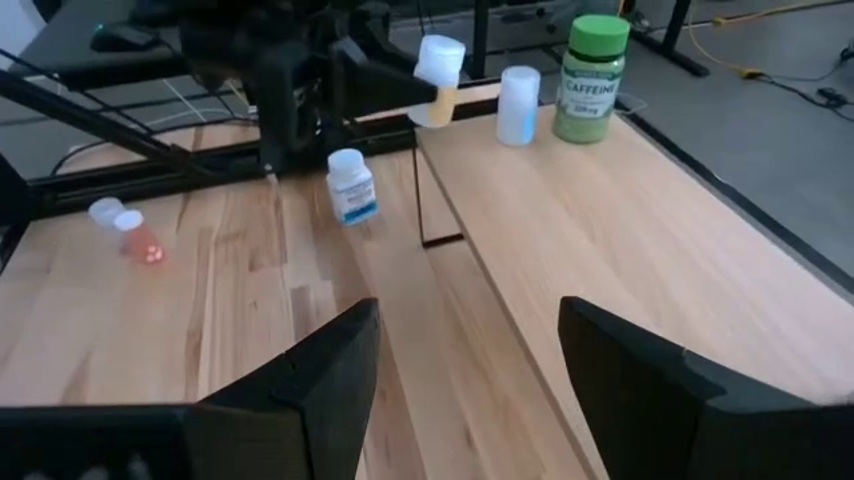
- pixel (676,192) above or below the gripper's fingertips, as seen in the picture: above
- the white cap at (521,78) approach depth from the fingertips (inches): 11
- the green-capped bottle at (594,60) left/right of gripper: right
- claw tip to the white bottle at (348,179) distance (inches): 16
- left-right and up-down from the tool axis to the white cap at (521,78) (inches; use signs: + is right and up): 2, 2
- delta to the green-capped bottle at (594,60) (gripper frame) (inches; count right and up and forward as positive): 4, 3, 10
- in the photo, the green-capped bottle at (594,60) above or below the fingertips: above
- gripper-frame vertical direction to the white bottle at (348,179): down
